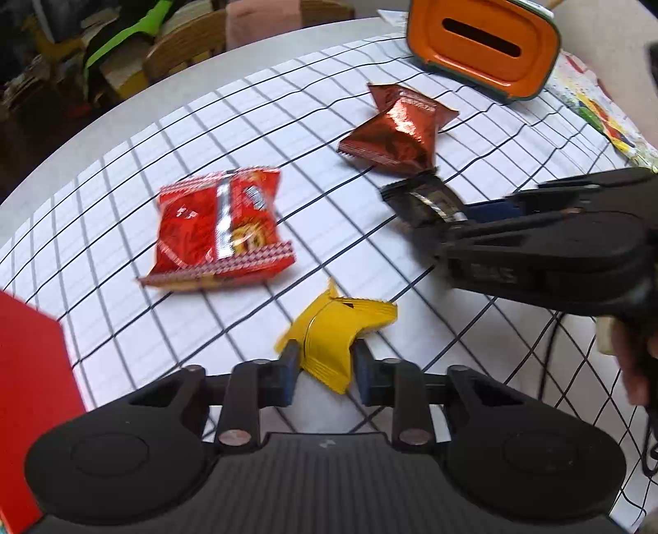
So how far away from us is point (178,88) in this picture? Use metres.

0.312 metres or so.

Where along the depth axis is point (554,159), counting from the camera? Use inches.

Roughly 10.2 inches from the viewpoint.

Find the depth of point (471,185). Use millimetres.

Close to 239 millimetres.

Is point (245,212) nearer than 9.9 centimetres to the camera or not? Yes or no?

no

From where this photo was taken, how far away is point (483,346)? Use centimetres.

It's about 18.0 centimetres away.

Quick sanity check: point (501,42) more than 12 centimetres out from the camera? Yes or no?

yes

